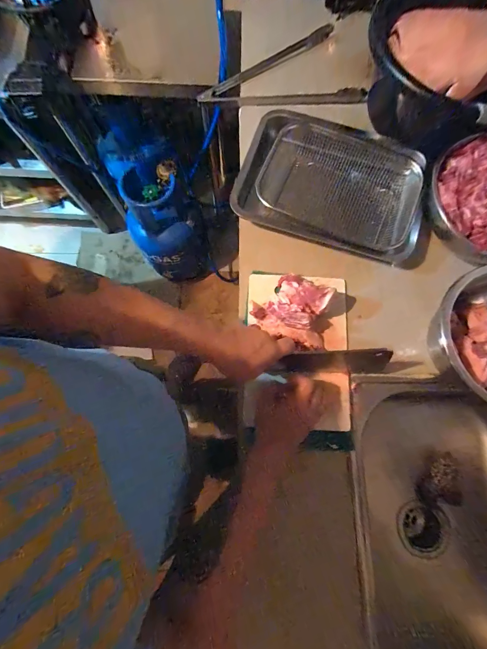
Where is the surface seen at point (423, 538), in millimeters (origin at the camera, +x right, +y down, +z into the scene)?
(380, 454, 564)

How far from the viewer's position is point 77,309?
11.40 inches

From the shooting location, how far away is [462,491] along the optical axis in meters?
0.568

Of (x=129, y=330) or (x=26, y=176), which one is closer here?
(x=129, y=330)

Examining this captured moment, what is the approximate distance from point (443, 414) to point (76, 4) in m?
1.442

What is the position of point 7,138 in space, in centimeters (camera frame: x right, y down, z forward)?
(-84.9, -66.8, 104.2)

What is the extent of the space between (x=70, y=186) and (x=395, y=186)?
1366 mm

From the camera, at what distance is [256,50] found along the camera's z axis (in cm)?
82.2

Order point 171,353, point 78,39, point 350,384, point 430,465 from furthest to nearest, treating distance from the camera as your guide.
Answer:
point 78,39 > point 430,465 > point 350,384 > point 171,353

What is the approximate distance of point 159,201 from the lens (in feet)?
3.781

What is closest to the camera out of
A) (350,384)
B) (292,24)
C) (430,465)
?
(350,384)

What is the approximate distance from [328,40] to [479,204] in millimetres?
549

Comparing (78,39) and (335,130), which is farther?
(78,39)

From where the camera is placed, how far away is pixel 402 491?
0.632 metres

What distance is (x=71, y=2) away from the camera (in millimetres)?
782

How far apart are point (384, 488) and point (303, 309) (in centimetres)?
52.6

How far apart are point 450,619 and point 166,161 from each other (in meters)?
1.501

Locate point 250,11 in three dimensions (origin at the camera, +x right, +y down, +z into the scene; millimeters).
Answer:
(20, -827, 763)

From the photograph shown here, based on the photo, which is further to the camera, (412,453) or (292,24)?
(292,24)

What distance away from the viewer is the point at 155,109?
0.927 m

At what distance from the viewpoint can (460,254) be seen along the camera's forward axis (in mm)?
481

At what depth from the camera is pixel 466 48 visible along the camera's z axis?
1.418 feet

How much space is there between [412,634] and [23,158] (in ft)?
6.038
